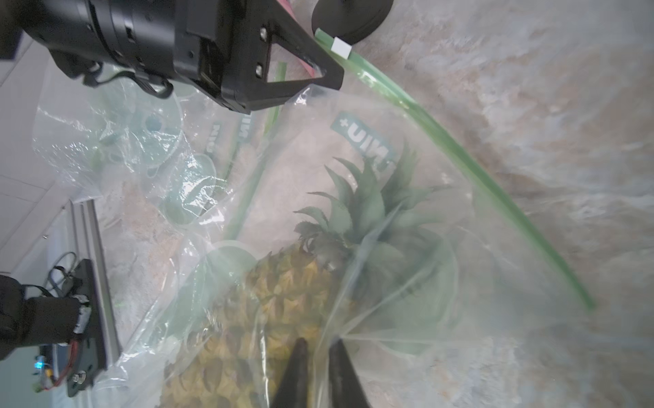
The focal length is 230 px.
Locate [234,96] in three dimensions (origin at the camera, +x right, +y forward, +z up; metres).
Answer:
(-0.061, 0.168, 0.082)

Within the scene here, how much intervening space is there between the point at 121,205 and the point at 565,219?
2.057ft

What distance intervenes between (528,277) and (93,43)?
1.096 ft

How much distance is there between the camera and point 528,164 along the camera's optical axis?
0.19 m

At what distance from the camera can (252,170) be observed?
0.32 metres

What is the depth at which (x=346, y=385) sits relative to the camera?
0.07m

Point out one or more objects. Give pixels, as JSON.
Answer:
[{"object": "zip strip", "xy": [460, 155]}, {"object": "slider", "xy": [341, 48]}, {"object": "pineapple", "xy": [283, 300]}]

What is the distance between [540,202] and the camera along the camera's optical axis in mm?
181

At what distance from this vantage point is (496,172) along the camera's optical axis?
19.9 cm

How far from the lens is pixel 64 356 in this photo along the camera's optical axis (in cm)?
35.7

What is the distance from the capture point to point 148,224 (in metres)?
0.39

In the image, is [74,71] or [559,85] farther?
[559,85]

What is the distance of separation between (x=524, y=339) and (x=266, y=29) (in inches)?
10.87

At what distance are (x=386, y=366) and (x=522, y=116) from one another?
0.775 feet

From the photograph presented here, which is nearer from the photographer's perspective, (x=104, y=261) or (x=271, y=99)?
(x=271, y=99)

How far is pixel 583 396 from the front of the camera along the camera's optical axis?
14.4cm

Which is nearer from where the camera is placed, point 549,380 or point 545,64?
point 549,380

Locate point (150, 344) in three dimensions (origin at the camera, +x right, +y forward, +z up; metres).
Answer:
(-0.225, 0.309, -0.162)
